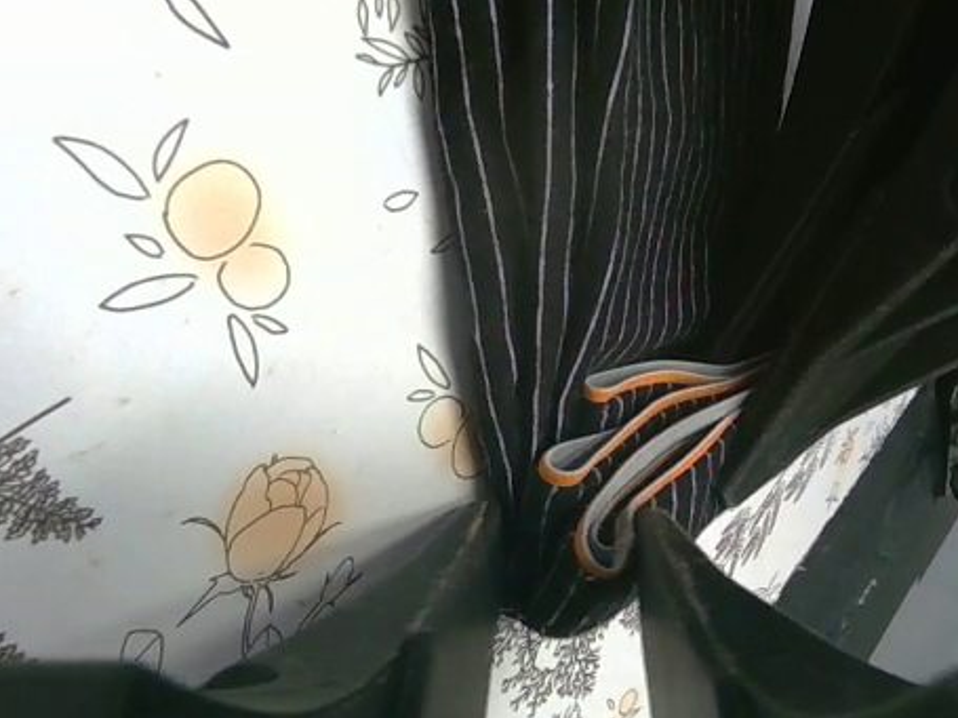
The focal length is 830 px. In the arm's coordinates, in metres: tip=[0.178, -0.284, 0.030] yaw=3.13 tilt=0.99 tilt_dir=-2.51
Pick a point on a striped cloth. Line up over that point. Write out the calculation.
Striped cloth: pixel (611, 43)
Where the gripper would land: (565, 524)
Offset right in the picture ≈ 0.018 m
Offset up in the picture ≈ 0.081 m
Picture right, in the arm's axes = (cos(yaw), sin(yaw)) = (cos(3.13), sin(3.13)) = (-1.000, 0.012)
Picture up, in the arm's axes = (-sin(yaw), cos(yaw)) = (-0.012, -1.000)
Move = offset right × picture right + offset up × picture up = 0.018 × (-1.000, 0.012) + 0.081 × (-0.012, -1.000) = (-0.019, -0.081) m
Goal = tip + move = (0.178, -0.284) + (-0.019, -0.081) = (0.159, -0.365) m
Length of the move = √((-0.019)² + (-0.081)²) = 0.083 m
Already lined up (within 0.02 m)? 0.083 ≥ 0.02, so no
